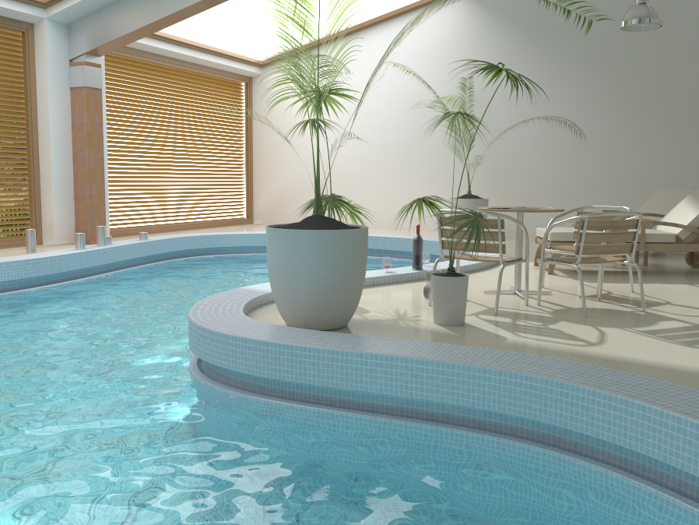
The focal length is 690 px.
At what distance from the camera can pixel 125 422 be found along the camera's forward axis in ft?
11.2

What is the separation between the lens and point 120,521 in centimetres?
244

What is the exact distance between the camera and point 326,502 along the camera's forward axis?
2.60 metres

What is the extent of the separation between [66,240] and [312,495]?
8.15 m

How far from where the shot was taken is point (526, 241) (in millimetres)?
5189

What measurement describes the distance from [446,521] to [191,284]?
584 cm

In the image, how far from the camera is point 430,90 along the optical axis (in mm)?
12533

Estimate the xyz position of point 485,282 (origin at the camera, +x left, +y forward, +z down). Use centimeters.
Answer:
(-127, 646, 19)

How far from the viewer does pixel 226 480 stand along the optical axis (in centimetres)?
278

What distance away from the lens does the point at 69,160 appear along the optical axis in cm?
970

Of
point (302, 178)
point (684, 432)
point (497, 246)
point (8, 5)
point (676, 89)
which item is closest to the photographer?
point (684, 432)

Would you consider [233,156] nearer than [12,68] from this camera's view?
No

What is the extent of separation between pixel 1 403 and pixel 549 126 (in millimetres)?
10071

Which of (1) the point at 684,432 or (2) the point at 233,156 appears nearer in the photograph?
(1) the point at 684,432

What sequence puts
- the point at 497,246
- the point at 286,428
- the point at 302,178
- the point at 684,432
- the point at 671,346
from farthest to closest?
the point at 302,178, the point at 497,246, the point at 671,346, the point at 286,428, the point at 684,432

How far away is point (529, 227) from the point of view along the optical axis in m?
12.0

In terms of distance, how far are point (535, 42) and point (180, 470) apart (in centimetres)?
1064

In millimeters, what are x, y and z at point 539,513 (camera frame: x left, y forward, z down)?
(-693, 2527, 914)

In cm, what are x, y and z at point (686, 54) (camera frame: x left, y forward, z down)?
(-526, 1073, -323)

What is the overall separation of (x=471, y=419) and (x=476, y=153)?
943 cm

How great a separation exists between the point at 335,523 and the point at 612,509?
1.03 meters

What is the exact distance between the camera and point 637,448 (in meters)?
2.77

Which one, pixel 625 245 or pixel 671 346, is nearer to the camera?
pixel 671 346
